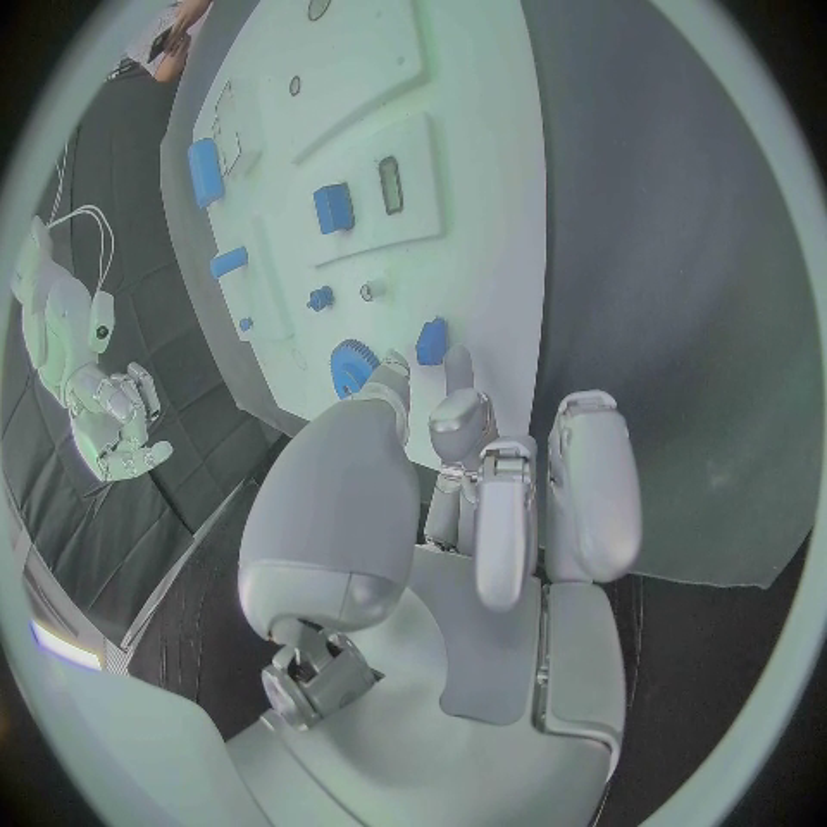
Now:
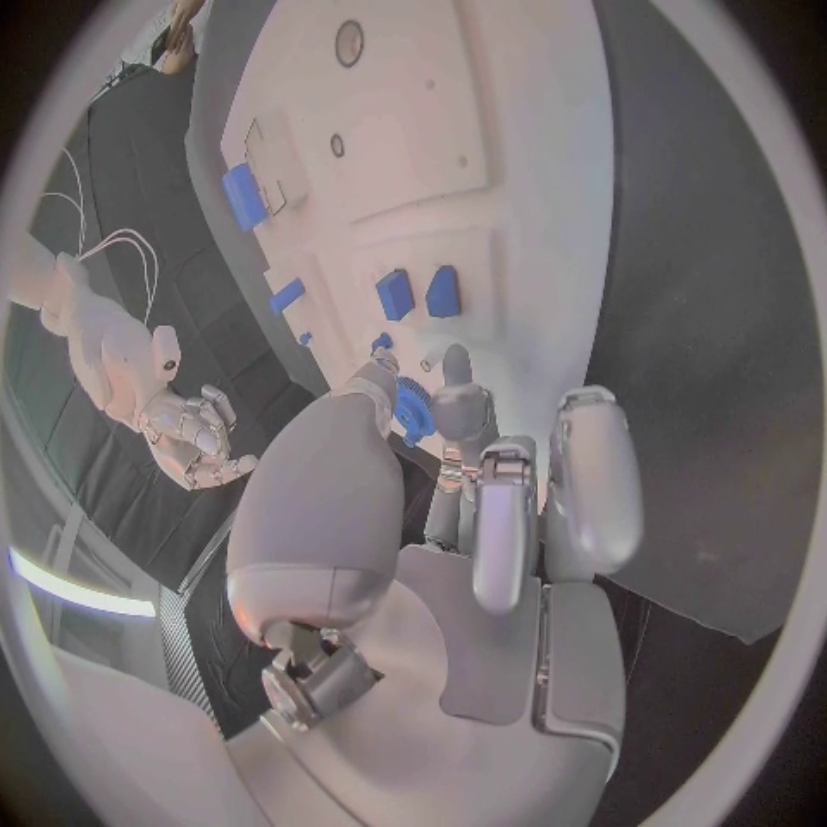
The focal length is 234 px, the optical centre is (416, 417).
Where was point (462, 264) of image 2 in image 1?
[401, 151]
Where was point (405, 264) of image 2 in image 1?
[346, 176]
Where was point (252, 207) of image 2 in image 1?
[209, 176]
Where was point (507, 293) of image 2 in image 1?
[447, 174]
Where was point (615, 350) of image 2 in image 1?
[571, 212]
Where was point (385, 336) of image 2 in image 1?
[324, 286]
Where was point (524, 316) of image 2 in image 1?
[468, 193]
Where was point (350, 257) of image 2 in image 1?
[294, 199]
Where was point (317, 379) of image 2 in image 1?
[262, 393]
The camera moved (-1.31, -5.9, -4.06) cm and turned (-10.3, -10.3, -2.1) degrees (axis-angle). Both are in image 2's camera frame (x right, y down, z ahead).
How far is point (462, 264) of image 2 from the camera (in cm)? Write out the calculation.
Same point in image 1: (401, 151)
Lens distortion: too large to triangulate
Estimated depth ≈ 10.9 cm
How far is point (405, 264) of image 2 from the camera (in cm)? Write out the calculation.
Same point in image 1: (346, 176)
Lens distortion: too large to triangulate
Estimated depth ≈ 13.3 cm
